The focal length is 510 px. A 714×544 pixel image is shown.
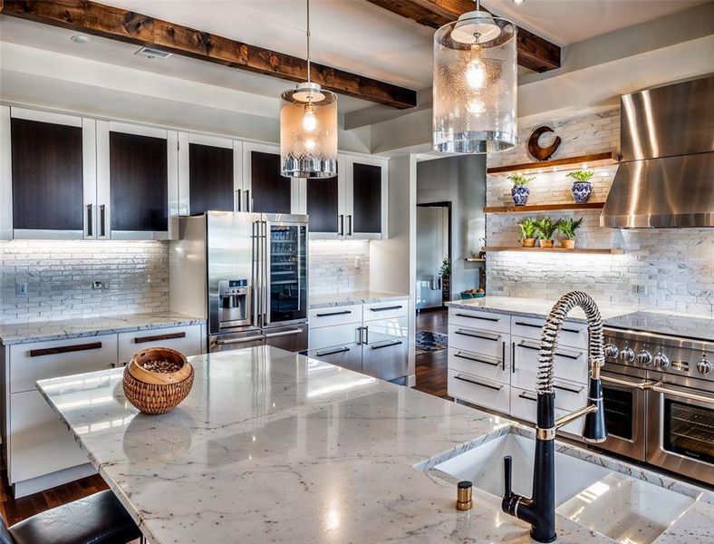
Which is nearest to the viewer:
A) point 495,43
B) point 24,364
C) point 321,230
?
point 495,43

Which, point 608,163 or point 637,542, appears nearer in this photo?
point 637,542

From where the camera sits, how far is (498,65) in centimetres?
154

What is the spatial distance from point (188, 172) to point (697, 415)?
3849mm

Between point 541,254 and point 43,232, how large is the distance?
12.9 ft

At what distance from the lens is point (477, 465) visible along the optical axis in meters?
1.56

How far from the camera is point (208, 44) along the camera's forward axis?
137 inches

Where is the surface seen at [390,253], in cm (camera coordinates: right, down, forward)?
(37, -20, 557)

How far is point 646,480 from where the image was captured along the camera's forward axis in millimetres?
1309

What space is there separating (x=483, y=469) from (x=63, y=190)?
3261 millimetres

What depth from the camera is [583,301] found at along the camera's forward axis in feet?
3.75

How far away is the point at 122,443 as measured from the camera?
1508 mm

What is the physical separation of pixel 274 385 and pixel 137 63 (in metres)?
3.06

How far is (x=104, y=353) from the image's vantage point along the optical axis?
11.0ft

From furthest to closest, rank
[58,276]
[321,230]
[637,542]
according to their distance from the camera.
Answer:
[321,230]
[58,276]
[637,542]

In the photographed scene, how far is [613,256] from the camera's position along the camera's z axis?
13.5 ft

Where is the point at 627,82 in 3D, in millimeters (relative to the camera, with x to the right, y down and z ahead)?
(1869, -1312, 3553)

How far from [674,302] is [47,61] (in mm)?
4840

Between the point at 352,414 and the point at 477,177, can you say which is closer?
the point at 352,414

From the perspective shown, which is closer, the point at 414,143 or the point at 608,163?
the point at 608,163

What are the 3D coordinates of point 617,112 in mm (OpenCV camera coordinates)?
(2032, -1241, 4012)

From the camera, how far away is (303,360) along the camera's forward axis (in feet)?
8.32

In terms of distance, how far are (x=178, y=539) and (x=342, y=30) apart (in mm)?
3253
